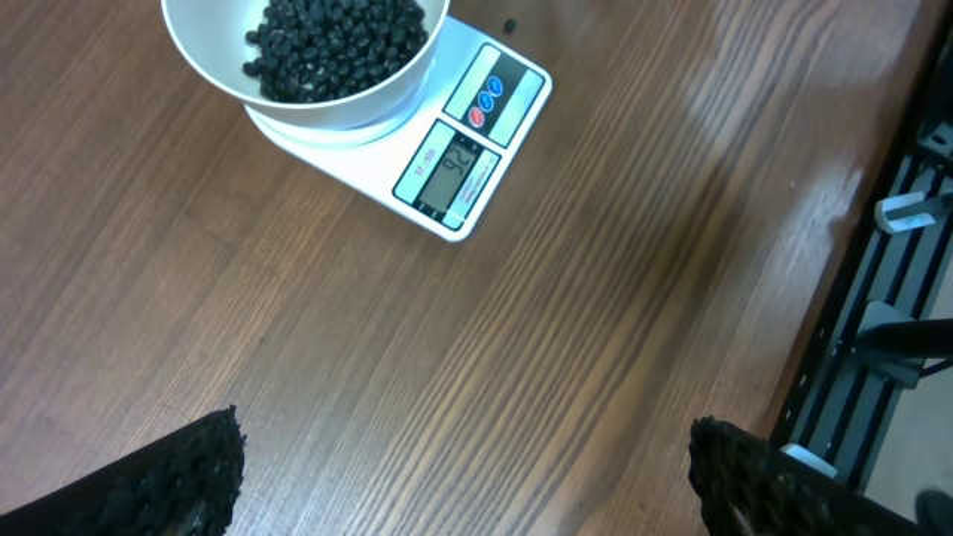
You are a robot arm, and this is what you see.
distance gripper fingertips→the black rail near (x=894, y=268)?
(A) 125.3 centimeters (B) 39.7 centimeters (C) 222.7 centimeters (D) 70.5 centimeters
B
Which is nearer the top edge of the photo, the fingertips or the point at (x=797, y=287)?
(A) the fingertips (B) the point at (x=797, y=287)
B
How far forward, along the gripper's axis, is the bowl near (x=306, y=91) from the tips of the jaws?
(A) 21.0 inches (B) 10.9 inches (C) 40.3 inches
B
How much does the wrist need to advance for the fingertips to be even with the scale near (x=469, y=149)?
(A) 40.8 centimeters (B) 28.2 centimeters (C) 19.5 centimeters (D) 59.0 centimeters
B
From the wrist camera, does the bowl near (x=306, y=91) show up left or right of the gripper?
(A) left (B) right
A
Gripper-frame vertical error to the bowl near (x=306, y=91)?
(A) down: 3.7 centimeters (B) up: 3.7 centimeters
B
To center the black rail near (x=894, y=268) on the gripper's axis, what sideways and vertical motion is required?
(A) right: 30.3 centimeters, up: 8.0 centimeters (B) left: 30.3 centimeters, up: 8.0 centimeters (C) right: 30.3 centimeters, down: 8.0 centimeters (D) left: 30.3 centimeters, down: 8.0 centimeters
C
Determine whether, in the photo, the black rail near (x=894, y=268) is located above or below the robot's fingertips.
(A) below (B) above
B
